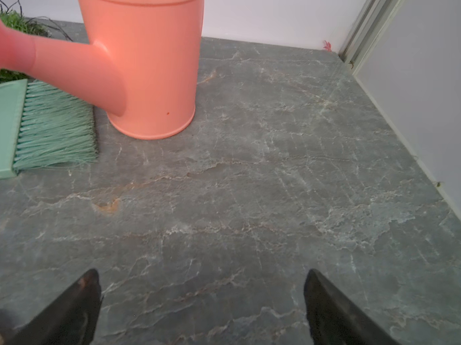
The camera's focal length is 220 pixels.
Q: Is the mint brush seen at (x=17, y=132) positioned less than 51 cm from the arm's fingertips?
A: Yes
Q: What distance is the pink watering can seen at (x=141, y=53) from the camera at?
A: 15.5 cm, roughly.
Q: What lateral offset do the fingertips have to make up to be aligned with the pink watering can seen at (x=141, y=53)?
A: Just about 4.2 cm left.
Q: In the robot's wrist image, does the tool tip move up or down to aim at the pink watering can seen at (x=141, y=53)?
A: Up, in the camera frame.
